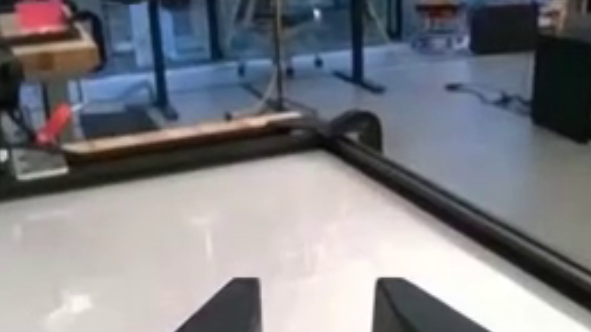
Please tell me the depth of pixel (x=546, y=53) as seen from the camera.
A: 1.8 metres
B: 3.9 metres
B
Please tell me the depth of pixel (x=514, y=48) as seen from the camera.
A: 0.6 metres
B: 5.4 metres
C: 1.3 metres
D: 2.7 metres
B
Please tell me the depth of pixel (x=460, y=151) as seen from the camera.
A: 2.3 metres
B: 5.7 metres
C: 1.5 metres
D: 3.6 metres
D
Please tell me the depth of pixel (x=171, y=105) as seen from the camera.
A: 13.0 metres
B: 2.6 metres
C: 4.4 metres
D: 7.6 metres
C
